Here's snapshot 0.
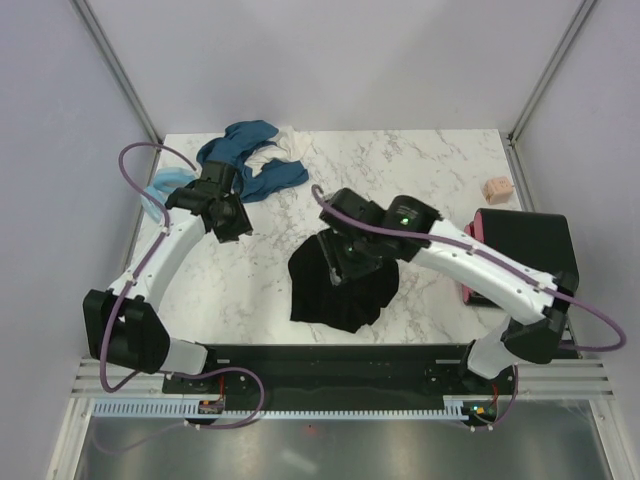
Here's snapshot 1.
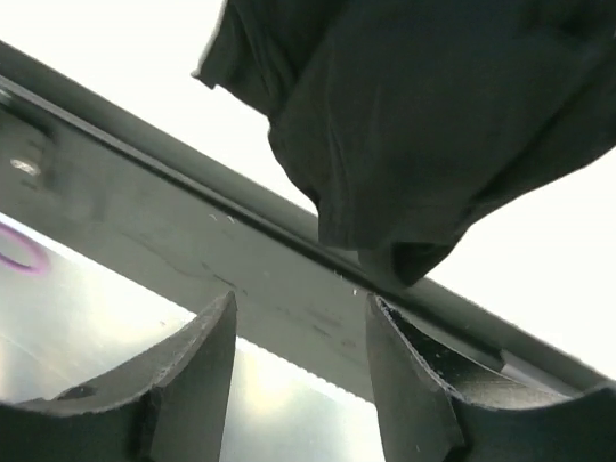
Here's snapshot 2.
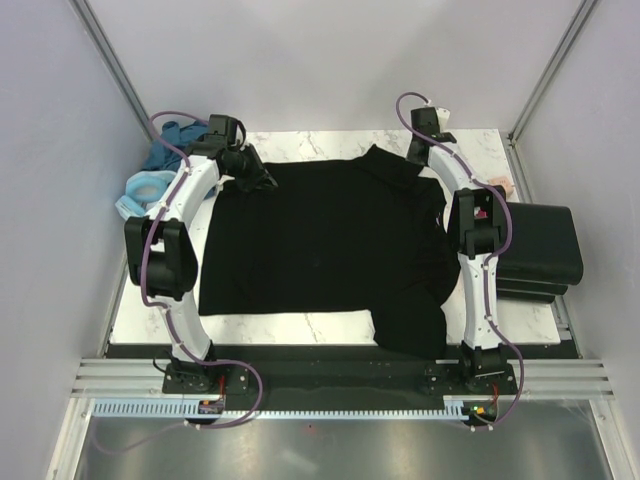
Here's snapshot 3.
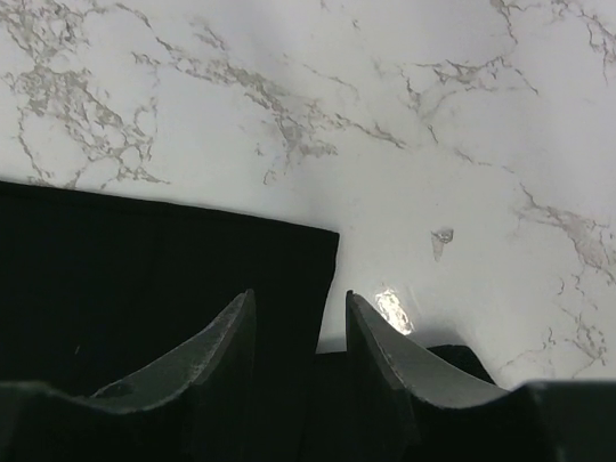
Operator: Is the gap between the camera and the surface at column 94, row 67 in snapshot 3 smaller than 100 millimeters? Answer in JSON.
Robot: {"estimate": false}
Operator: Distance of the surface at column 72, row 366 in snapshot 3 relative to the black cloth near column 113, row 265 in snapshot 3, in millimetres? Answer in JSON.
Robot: {"estimate_mm": 48}
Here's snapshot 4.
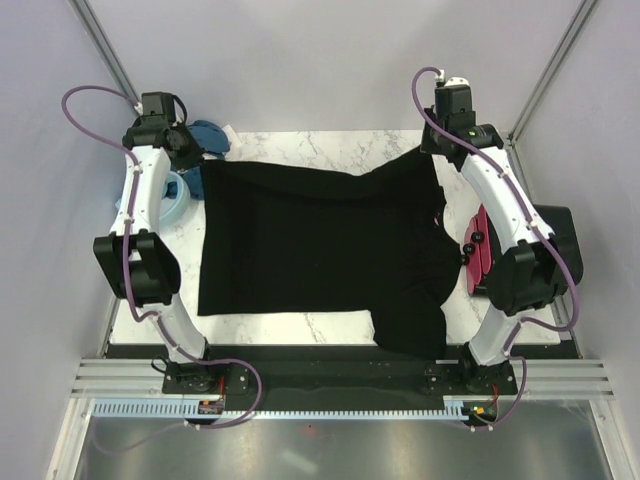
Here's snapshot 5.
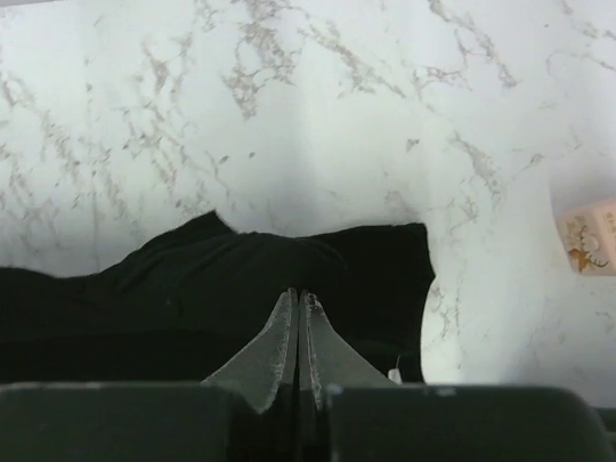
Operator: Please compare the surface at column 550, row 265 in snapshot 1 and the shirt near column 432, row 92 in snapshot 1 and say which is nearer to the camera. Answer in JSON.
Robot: {"estimate": "shirt near column 432, row 92 in snapshot 1"}
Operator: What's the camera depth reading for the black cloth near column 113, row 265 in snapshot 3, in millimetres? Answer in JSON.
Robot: {"estimate_mm": 189}
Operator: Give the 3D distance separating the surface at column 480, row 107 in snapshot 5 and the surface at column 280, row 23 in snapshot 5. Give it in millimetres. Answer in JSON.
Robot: {"estimate_mm": 200}
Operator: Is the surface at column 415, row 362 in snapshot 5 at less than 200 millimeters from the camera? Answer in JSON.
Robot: {"estimate": false}
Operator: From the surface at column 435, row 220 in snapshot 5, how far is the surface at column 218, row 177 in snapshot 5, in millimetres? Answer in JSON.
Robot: {"estimate_mm": 198}
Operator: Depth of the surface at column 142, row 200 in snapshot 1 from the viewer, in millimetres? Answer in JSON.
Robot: {"estimate_mm": 398}
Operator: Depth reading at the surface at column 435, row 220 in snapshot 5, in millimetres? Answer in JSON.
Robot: {"estimate_mm": 394}
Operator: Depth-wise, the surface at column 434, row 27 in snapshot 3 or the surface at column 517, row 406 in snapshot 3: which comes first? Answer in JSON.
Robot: {"estimate": "surface at column 517, row 406 in snapshot 3"}
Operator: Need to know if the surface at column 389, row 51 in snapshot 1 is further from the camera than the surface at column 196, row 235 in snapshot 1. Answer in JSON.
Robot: {"estimate": false}
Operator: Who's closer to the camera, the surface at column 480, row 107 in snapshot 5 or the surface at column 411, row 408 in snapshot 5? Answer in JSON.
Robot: {"estimate": "surface at column 411, row 408 in snapshot 5"}
